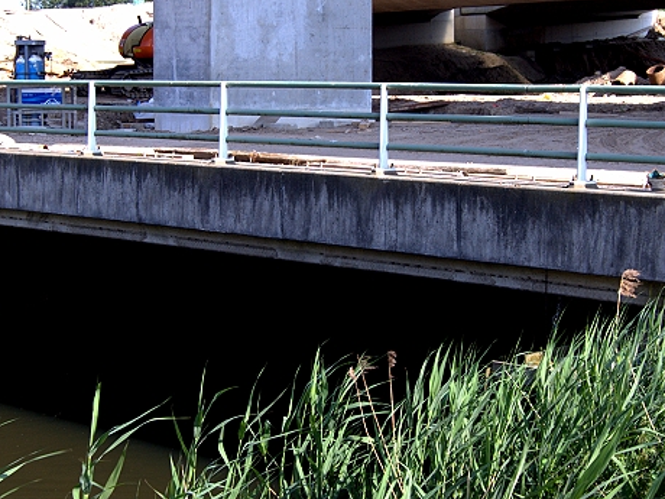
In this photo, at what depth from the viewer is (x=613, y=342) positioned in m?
6.65

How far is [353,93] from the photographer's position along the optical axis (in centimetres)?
1915

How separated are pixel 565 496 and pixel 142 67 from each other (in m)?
23.5

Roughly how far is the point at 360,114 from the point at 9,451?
4.66 m

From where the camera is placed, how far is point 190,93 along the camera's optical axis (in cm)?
1771

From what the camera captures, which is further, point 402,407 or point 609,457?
point 402,407

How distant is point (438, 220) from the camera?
9.76 m

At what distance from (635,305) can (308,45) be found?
9.40m

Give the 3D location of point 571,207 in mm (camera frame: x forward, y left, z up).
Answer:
(8999, -1644, 291)

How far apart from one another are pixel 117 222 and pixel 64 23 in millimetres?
51752

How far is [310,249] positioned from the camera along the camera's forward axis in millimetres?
10990

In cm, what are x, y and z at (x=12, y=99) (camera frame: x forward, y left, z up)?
(2239, 556, 261)

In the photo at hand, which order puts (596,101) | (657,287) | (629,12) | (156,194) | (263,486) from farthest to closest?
(629,12)
(596,101)
(156,194)
(657,287)
(263,486)

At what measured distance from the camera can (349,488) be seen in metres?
6.19

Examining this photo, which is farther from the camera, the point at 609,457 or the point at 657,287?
the point at 657,287

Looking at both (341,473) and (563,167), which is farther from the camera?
(563,167)

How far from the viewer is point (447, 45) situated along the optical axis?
4501 centimetres

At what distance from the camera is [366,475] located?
20.5 ft

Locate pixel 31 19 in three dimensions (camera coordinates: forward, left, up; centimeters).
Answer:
(6064, 1420, 1082)

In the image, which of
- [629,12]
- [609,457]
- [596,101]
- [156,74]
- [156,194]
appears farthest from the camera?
[629,12]

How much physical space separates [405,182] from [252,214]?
1.68m

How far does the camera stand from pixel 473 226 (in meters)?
9.56

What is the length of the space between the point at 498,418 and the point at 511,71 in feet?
127
